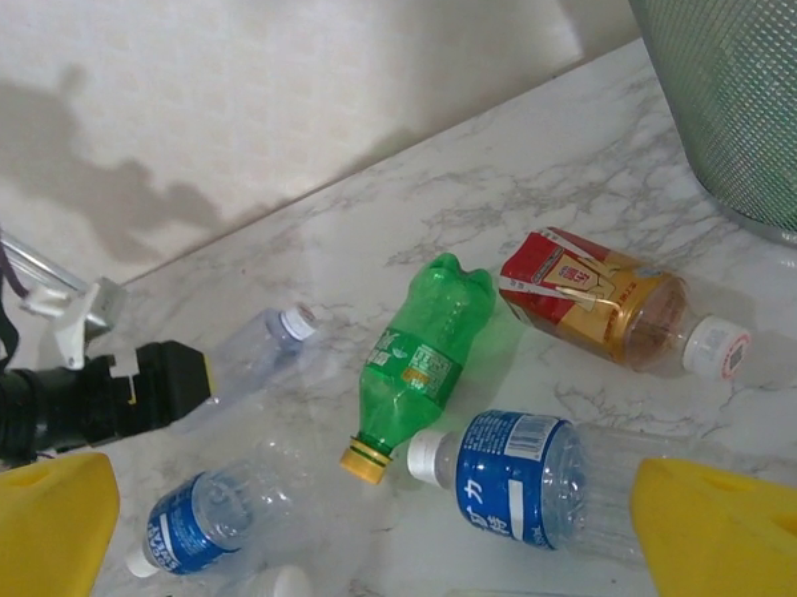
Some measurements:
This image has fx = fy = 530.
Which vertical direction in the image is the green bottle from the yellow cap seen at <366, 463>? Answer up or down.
up
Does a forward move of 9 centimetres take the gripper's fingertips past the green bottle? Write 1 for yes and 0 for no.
0
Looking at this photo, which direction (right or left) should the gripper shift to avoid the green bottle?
left
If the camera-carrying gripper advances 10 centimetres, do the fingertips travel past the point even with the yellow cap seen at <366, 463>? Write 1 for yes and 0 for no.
0
